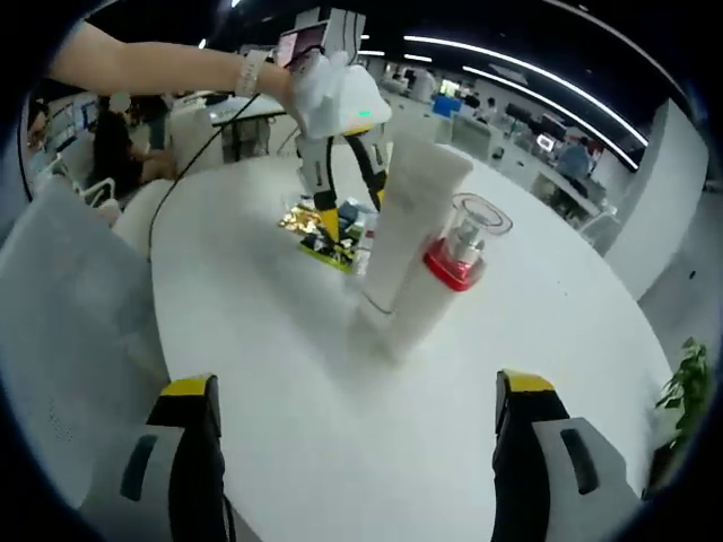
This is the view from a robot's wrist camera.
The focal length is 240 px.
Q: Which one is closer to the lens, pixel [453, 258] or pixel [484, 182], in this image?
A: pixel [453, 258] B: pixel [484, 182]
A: A
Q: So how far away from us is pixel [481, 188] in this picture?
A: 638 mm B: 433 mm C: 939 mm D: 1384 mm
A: A
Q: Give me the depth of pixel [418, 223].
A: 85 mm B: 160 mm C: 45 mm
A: B
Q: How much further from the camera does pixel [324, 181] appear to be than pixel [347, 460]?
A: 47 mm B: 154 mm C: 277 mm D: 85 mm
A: D
